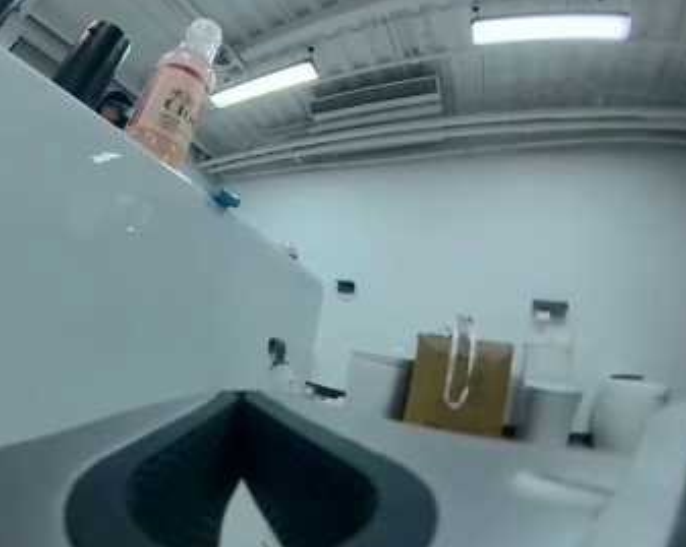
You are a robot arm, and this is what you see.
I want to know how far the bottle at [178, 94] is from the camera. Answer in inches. 8.4 inches
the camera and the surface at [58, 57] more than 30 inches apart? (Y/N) Y
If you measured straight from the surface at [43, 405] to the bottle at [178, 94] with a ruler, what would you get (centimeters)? 26.8 centimeters
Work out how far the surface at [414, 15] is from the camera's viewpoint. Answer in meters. 1.956 meters
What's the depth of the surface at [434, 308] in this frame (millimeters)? 2769 millimeters
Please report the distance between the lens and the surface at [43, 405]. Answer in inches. 4.8 inches
